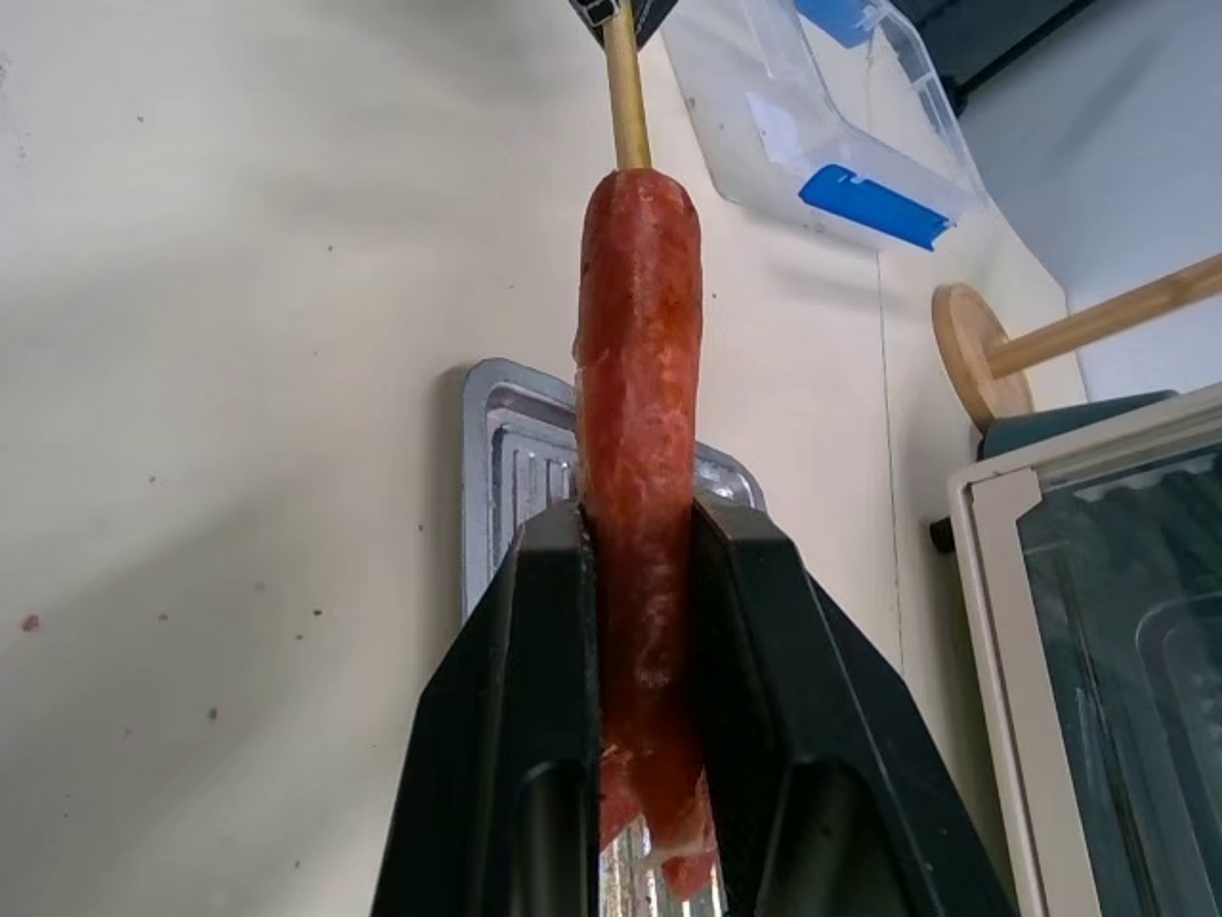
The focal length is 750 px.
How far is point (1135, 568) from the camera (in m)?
0.329
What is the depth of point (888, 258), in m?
0.483
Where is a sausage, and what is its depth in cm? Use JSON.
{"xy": [638, 323], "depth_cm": 8.9}
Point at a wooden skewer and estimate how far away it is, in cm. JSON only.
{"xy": [617, 33], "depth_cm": 11.4}
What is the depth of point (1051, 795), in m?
0.294
